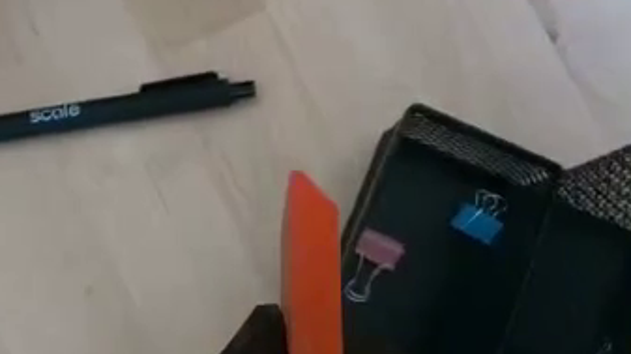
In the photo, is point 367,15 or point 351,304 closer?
point 351,304

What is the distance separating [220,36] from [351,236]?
0.09 metres

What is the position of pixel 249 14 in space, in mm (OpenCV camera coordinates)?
(-26, -62, 237)

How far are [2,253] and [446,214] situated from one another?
0.535 feet

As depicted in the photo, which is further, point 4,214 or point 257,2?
point 257,2

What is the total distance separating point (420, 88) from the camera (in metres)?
0.24

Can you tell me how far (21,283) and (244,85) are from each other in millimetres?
109

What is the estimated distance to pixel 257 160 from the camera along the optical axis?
0.23 meters

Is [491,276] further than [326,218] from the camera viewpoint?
Yes

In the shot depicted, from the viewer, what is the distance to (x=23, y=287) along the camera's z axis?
0.677ft

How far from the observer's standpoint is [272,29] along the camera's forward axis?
0.24 m

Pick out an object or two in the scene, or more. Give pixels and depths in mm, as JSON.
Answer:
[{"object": "flat orange strip", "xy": [313, 353], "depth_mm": 77}]

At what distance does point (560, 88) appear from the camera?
9.68 inches

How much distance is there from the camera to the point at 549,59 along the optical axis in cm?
24.8

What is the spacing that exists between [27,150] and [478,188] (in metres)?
0.17

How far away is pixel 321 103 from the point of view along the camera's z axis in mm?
233

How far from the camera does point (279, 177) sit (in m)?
0.23

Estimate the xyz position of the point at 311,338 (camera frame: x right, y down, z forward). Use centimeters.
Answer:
(-0.1, 2.1, 7.9)
